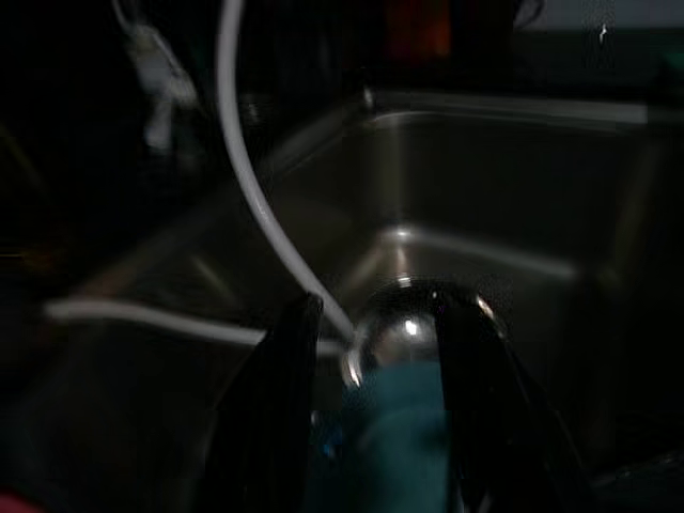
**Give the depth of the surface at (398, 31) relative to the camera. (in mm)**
552 mm from the camera.

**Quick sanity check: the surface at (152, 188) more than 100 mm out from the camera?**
Yes.

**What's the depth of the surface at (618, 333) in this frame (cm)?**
The depth is 39.5 cm.

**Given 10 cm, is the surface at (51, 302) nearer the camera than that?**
No.

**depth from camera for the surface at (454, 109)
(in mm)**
It's roughly 479 mm from the lens.

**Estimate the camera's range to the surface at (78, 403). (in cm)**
Around 27.0 cm.

